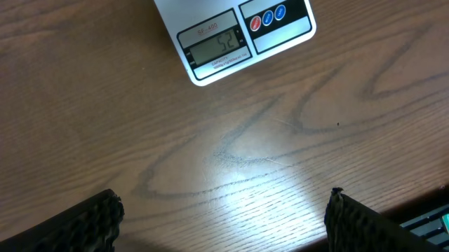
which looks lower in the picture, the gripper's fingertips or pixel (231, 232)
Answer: Pixel (231, 232).
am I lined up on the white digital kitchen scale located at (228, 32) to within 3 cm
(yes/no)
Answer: No.
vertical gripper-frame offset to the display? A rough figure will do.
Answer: 4 cm up.
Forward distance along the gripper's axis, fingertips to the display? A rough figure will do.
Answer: 19 cm.
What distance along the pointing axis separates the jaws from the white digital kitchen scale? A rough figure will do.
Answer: 20 cm.
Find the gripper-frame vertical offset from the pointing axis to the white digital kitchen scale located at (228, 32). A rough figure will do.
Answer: 6 cm up.
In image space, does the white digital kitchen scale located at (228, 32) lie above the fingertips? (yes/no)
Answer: Yes.
